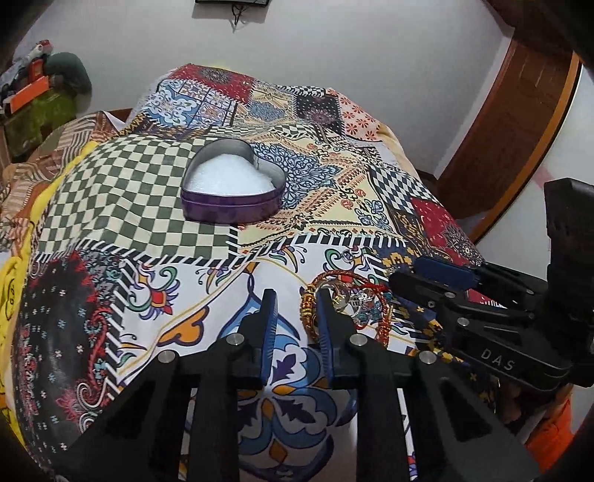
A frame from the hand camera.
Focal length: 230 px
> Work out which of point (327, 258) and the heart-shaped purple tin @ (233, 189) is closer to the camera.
Closer: point (327, 258)
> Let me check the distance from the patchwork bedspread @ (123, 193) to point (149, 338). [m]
They're about 0.149 metres apart.
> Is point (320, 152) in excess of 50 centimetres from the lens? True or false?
False
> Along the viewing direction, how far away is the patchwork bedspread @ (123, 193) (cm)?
About 17.5 centimetres from the camera.
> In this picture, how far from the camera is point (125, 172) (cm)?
It's about 18.6 centimetres away.
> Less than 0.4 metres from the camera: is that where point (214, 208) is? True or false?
True
